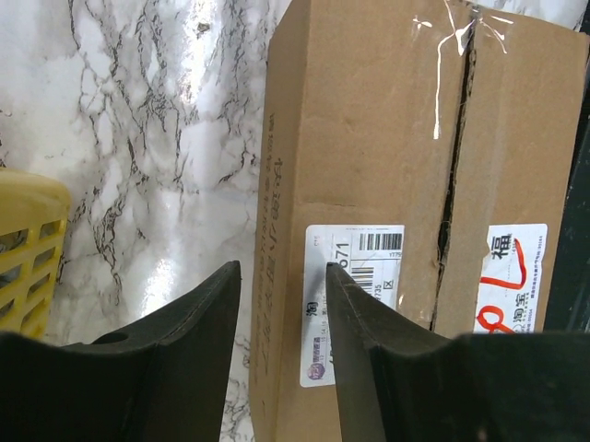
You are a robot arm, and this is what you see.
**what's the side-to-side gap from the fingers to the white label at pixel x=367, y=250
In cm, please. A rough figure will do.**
4 cm right

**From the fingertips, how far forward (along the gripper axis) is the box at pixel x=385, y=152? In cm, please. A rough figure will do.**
4 cm

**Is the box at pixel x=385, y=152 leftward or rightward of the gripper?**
right

